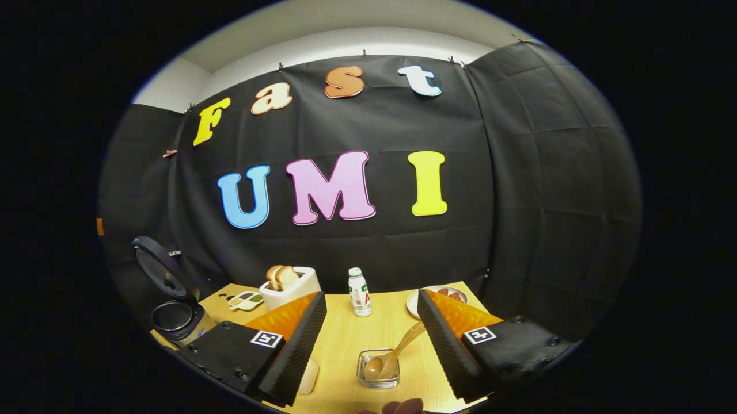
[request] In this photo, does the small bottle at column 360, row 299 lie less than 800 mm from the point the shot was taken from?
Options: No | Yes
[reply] Yes
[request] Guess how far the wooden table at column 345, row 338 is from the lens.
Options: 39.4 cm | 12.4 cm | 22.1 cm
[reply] 39.4 cm
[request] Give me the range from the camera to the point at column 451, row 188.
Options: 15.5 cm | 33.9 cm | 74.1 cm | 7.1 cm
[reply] 74.1 cm
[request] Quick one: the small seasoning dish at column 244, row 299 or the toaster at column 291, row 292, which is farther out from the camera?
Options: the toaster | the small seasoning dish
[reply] the small seasoning dish
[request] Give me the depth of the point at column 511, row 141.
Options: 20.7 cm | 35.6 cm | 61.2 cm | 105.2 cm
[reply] 61.2 cm
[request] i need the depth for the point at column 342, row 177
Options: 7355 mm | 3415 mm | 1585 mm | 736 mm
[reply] 736 mm
